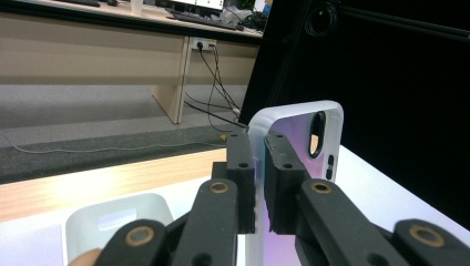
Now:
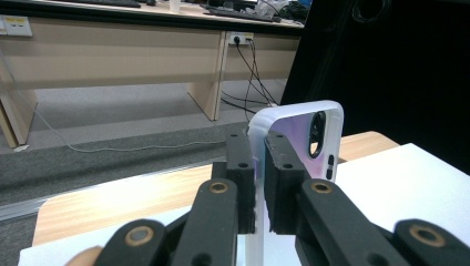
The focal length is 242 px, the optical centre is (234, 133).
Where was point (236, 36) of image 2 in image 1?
[199, 41]
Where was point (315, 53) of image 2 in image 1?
[273, 62]
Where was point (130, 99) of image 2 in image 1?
[89, 99]
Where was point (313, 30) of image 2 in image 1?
[270, 40]
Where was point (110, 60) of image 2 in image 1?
[65, 58]
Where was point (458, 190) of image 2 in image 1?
[370, 184]
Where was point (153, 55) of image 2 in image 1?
[113, 56]
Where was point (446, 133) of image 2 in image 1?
[381, 138]
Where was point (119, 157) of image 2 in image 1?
[72, 159]
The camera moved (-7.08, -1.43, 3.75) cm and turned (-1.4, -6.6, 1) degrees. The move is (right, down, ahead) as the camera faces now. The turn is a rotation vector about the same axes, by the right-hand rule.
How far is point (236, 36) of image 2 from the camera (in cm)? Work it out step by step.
Same point in image 1: (199, 41)
Lens distortion: small
Without the rotation = (199, 41) rotated by (1.4, 6.6, -1) degrees = (225, 36)
Shift in x = 225 - 236 = -11 px
Pixels from centre = 225 - 234 = -9 px
Depth = (focal length * move right - pixels from centre * move ahead) / shift = (242 * (-7.08) - (-9) * 3.75) / (-11) = (-1713.36 - (-33.75)) / (-11) = -1679.61 / (-11) = 152.7 cm
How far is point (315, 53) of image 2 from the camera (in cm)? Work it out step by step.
Same point in image 1: (273, 62)
Lens distortion: small
Without the rotation = (273, 62) rotated by (1.4, 6.6, -1) degrees = (301, 53)
Shift in x = 301 - 315 = -14 px
Pixels from centre = 301 - 234 = 67 px
Depth = (focal length * move right - pixels from centre * move ahead) / shift = (242 * (-7.08) - 67 * 3.75) / (-14) = (-1713.36 - 251.25) / (-14) = -1964.61 / (-14) = 140.3 cm
